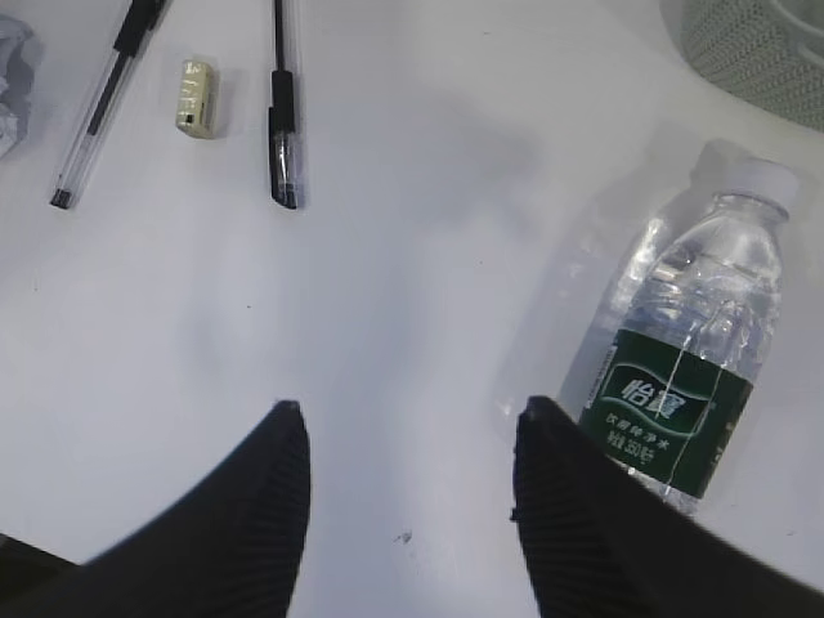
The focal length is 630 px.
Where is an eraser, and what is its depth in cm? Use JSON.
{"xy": [197, 97], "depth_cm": 29.8}
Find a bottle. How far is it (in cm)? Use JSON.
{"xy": [683, 374], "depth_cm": 26.2}
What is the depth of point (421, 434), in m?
0.32
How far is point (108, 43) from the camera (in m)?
0.32
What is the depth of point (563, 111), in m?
0.32
